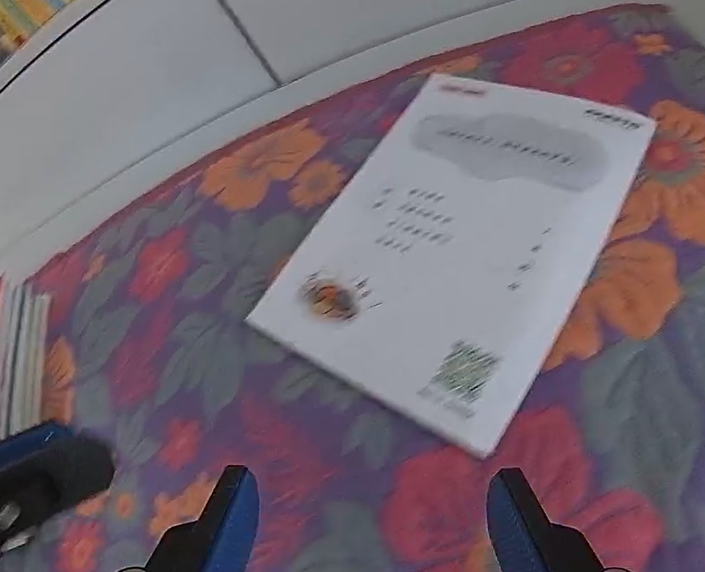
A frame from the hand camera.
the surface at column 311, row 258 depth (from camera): 31.8 cm
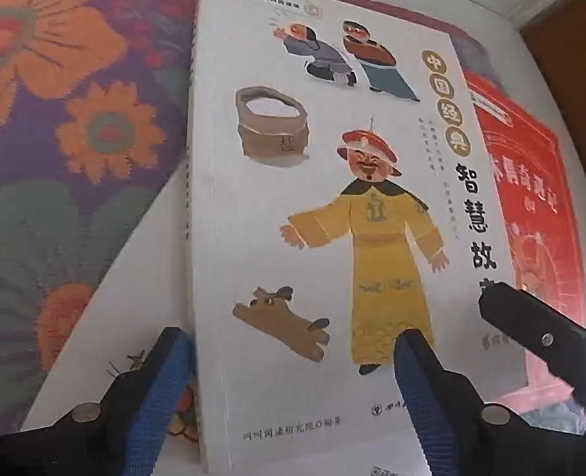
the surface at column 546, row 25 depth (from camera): 36.5 cm
